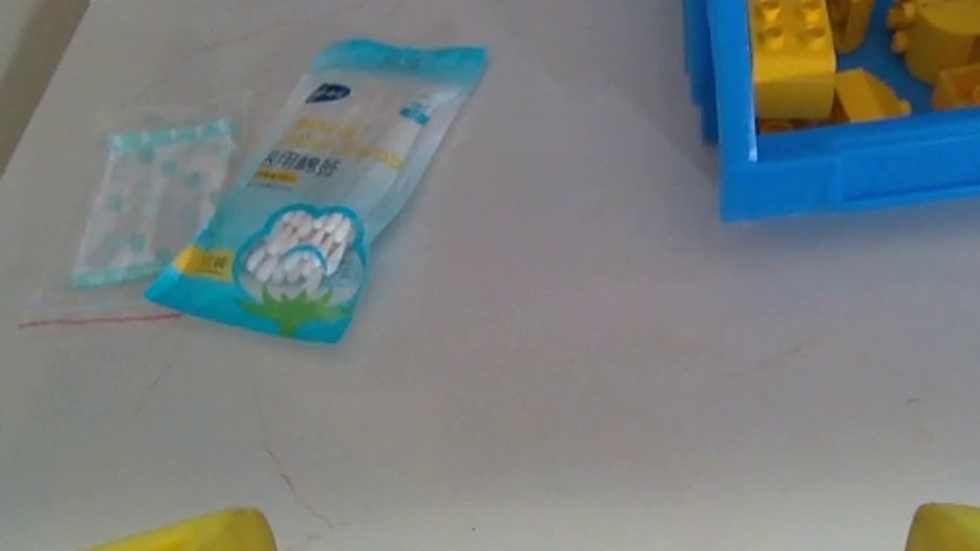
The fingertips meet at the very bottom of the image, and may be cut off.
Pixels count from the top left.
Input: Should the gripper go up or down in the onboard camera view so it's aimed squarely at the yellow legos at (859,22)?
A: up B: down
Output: A
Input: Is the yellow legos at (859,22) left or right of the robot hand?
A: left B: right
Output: B
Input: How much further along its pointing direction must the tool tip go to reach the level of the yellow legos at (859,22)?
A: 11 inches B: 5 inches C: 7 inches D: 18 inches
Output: A
